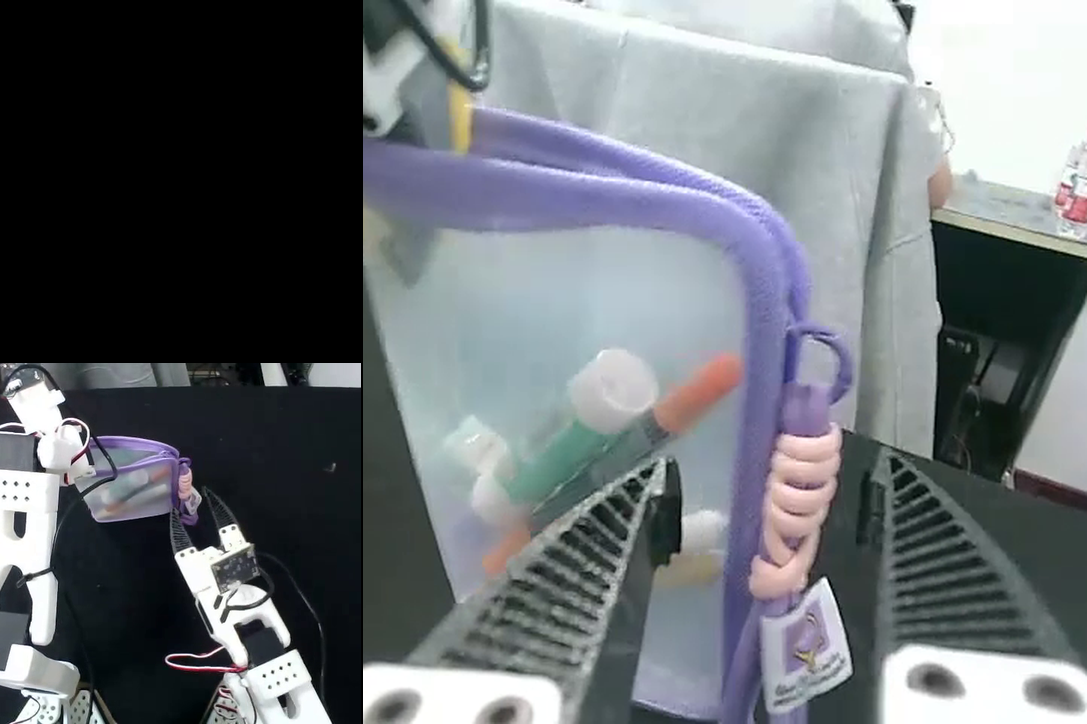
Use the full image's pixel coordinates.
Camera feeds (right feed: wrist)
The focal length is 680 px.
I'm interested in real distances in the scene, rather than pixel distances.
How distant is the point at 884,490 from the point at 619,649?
4.8 centimetres

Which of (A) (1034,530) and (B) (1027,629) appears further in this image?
(A) (1034,530)

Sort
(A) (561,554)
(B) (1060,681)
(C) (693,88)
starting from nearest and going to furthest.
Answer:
(B) (1060,681) → (A) (561,554) → (C) (693,88)

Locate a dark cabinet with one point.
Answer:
(1005, 347)

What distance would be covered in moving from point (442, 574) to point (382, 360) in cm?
20.5

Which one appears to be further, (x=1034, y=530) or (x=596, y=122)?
(x=596, y=122)

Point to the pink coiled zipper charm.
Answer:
[793, 500]

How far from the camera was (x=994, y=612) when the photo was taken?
0.088 m

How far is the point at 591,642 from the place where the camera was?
0.293 ft

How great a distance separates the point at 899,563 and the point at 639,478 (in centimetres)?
5.0

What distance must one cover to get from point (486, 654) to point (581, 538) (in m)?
0.024

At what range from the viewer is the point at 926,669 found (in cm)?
7.8

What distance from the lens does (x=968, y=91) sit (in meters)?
1.628

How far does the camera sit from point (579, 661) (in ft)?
0.282

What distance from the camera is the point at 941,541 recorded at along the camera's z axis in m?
0.101

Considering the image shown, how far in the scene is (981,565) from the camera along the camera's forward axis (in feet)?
0.312

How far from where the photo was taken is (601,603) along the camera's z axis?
96mm

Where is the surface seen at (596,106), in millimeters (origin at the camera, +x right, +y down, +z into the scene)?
(-110, -218, 586)

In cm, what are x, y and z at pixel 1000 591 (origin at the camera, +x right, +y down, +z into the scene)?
(3.7, 3.1, 9.1)

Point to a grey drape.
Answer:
(719, 136)
